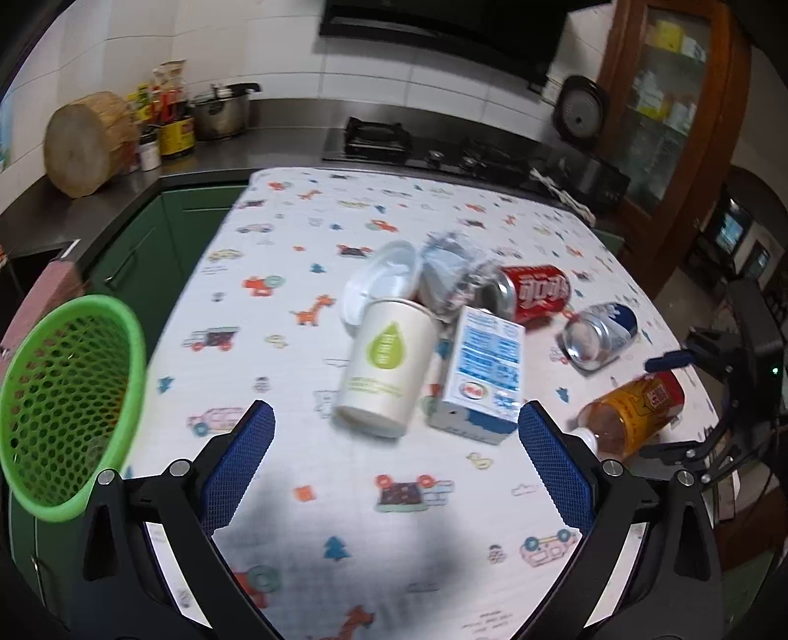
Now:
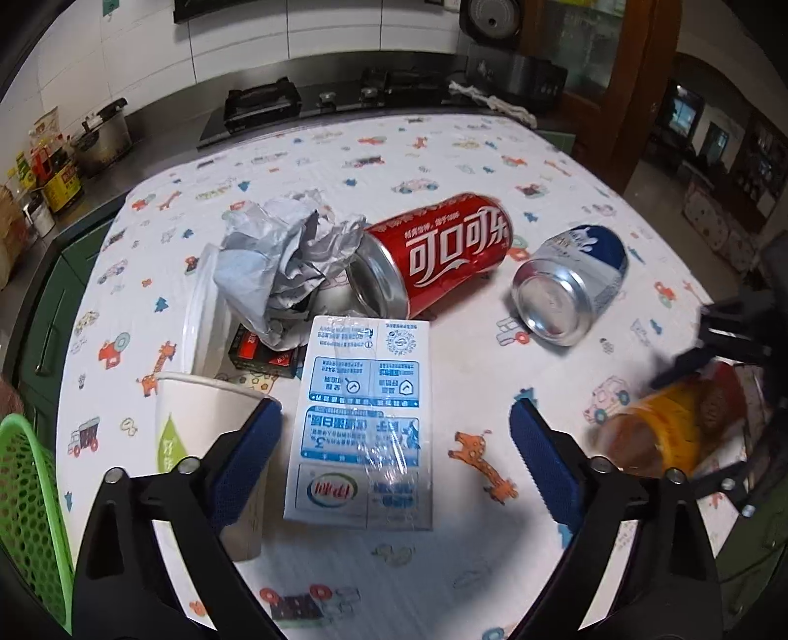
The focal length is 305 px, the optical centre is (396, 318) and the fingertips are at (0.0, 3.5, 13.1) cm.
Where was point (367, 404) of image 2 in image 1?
[493, 355]
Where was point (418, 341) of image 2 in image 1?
[519, 333]
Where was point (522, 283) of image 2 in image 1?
[571, 324]
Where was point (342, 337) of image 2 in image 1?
[480, 320]
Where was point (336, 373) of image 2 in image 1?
[476, 336]
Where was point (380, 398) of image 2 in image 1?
[499, 354]
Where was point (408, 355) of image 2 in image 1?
[514, 338]
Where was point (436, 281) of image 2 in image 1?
[530, 308]
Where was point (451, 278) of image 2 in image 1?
[536, 309]
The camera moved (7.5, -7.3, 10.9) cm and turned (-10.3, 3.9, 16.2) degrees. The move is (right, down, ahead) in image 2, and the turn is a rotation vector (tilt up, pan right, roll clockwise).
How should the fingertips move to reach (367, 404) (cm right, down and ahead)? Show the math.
In image 1: (493, 355)
Lens distortion: small
Corrected for the turn = (493, 355) rotated by (10.3, -3.9, -16.2) degrees = (470, 275)
Parallax in y = 275 - 404 = -129 px
Pixels from centre = 275 - 318 = -43 px
Depth = (focal length * move down - pixels from centre * move ahead) / parallax = (305 * (-7.3) - (-43) * 10.9) / (-129) = (-2226.5 - (-468.7)) / (-129) = -1757.8 / (-129) = 13.6 cm
Right of the camera ~ -1.3 cm
Down from the camera ~ 4.0 cm
From the fingertips = (right, down, depth) - fingertips = (-1.3, 4.0, 13.6) - (0.0, 3.5, 13.1) = (-1.3, 0.5, 0.5) cm
Between the fingers? yes
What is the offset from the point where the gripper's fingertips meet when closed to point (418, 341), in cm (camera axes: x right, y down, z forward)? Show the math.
In image 1: (519, 333)
Lens distortion: small
Corrected for the turn = (519, 333) rotated by (10.3, -3.9, -16.2) degrees = (489, 247)
Parallax in y = 247 - 341 = -94 px
Pixels from centre = 247 - 318 = -71 px
Depth = (focal length * move down - pixels from centre * move ahead) / parallax = (305 * (-7.3) - (-71) * 10.9) / (-94) = (-2226.5 - (-773.9)) / (-94) = -1452.6 / (-94) = 15.5 cm
Right of the camera = (x - centre x) * depth / focal length = (418 - 396) * 15.5 / 305 = 1.1 cm
Down from the camera = (y - centre y) * depth / focal length = (341 - 318) * 15.5 / 305 = 1.2 cm
From the fingertips = (right, down, depth) - fingertips = (1.1, 1.2, 15.5) - (0.0, 3.5, 13.1) = (1.1, -2.3, 2.4) cm
Between the fingers? no
